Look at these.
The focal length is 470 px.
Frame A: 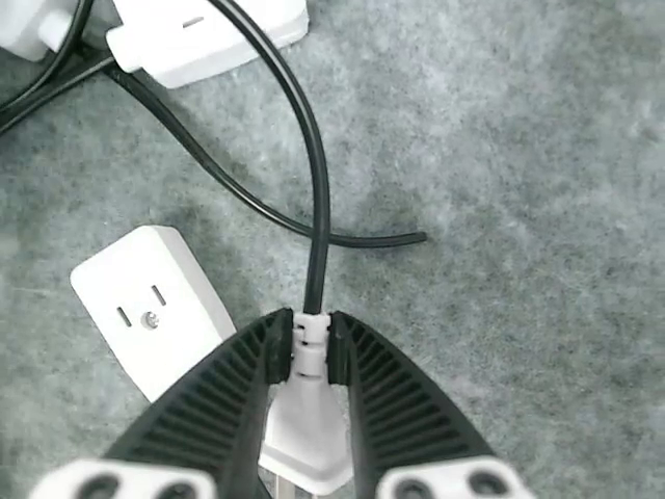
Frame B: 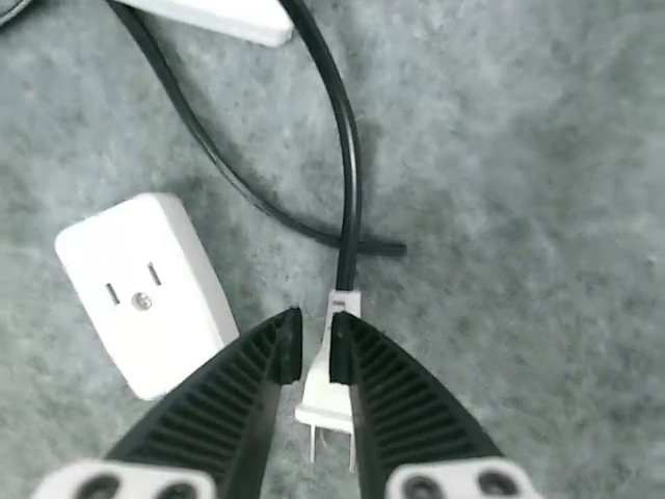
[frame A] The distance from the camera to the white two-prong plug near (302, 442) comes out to 13.2 centimetres.
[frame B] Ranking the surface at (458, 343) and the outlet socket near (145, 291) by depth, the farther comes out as the surface at (458, 343).
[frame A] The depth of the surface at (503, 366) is 15.7 centimetres.
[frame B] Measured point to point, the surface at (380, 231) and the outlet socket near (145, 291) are 6.7 centimetres apart.
